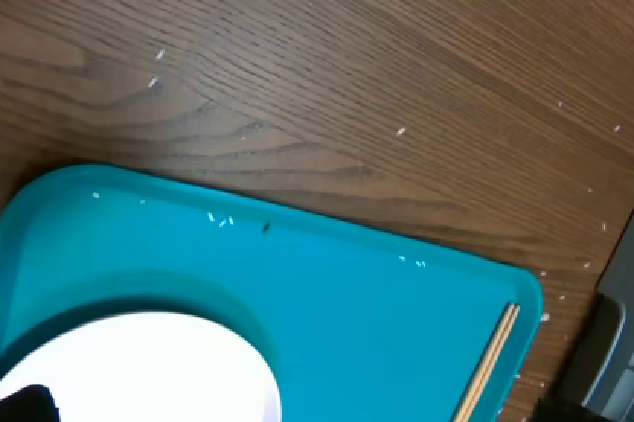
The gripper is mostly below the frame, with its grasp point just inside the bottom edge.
State the lateral offset of the teal tray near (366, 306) with respect to the gripper tips. Answer in centimetres. Digits only. Positive means right. 5.1
If I wanted my jaws lined up with the small plate near (160, 381), how far would I slide sideways? Answer in centimetres. Digits only. Use signs: + is right. -8.4
From the jaws, how far left or right is the thin light wooden chopstick near (474, 389)? Answer in centimetres. Digits only. Count right as positive. 15.7
